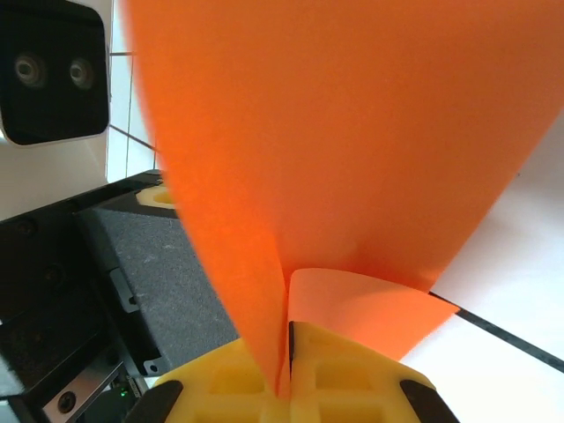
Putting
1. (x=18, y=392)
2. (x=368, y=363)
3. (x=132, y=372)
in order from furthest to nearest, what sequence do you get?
(x=132, y=372)
(x=18, y=392)
(x=368, y=363)

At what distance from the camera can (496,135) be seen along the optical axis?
12.5 centimetres

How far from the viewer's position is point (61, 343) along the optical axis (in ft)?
0.340

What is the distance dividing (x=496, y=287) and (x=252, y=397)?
0.112 m

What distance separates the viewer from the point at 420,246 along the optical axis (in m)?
0.146

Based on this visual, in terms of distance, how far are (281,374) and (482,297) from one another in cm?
10.4

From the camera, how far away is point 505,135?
123 mm

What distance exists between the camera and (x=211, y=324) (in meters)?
0.098

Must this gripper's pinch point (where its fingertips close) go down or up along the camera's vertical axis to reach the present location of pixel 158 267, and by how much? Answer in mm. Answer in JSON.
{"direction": "up", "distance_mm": 20}

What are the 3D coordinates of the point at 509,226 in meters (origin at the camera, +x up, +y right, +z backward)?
(-0.004, 0.083, -0.126)

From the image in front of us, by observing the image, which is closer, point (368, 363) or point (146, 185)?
point (368, 363)

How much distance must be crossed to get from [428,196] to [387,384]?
0.314 ft

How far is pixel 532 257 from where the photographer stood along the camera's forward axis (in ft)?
0.396

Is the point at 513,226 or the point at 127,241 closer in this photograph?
the point at 127,241

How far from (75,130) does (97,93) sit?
17mm

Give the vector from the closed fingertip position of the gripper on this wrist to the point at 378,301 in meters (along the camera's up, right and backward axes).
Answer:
(-0.002, 0.039, -0.053)

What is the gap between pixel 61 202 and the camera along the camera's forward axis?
0.105 meters

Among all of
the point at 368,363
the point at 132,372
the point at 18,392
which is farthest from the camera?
the point at 132,372

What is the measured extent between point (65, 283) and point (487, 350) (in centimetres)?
15.1

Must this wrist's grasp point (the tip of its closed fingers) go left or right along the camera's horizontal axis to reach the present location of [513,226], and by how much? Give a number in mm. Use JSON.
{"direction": "right", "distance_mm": 82}

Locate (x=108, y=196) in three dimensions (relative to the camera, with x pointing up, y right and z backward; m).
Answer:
(0.006, -0.061, -0.123)

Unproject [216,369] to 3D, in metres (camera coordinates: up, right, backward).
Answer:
(-0.031, -0.013, -0.069)

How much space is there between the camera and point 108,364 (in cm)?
12.1

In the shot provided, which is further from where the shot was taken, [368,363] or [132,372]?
[132,372]

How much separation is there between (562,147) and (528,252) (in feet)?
0.121

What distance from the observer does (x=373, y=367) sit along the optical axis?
6.7 centimetres

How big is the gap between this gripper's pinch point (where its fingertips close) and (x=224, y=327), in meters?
0.020
